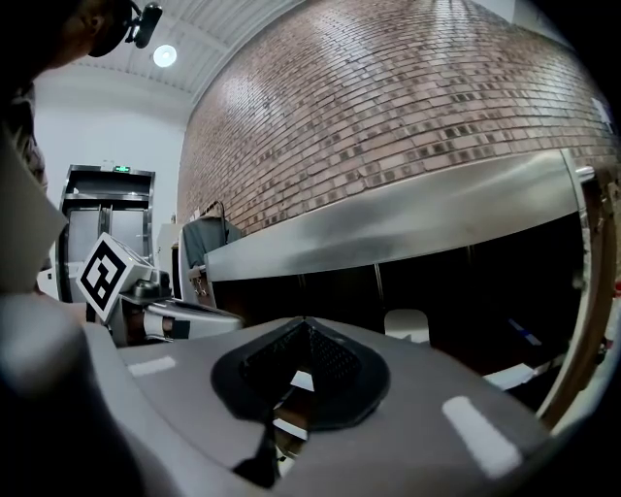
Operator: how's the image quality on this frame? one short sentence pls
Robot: It's a wide fisheye view with dark corners and looks a bit soft, especially close to the camera.
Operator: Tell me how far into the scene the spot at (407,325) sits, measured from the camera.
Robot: 11.8 in
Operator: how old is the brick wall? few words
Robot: Can't tell from a photo.
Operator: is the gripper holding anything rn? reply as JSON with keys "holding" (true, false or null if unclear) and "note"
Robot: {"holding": null, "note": "dark and shiny shapes at the bottom centre, can't tell if anything is gripped"}
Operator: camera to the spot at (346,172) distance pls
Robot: 26.3 in
